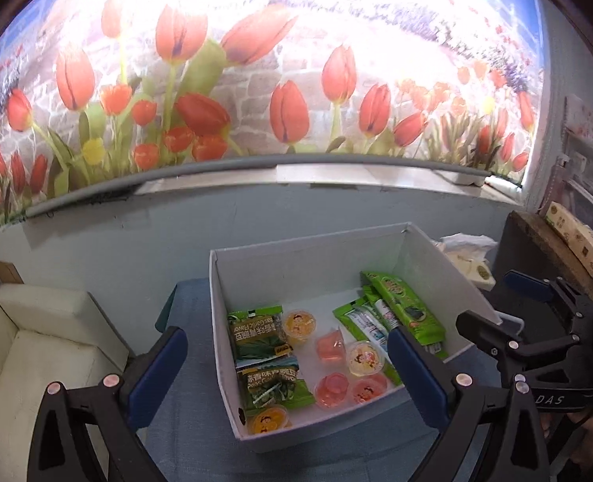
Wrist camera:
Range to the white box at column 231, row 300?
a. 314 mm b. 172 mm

a. 314 mm

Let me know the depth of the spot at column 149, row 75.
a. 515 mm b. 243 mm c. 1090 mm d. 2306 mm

b. 243 mm

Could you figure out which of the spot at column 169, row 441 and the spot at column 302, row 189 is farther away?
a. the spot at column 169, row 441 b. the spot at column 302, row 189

b. the spot at column 302, row 189

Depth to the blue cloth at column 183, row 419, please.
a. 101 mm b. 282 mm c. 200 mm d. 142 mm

c. 200 mm

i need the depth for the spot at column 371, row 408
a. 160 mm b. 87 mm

a. 160 mm

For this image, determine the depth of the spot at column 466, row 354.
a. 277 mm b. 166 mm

a. 277 mm

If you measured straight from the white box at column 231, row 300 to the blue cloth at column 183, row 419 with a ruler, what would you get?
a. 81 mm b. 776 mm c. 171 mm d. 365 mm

c. 171 mm

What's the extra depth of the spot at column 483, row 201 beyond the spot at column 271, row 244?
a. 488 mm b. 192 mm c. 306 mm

b. 192 mm

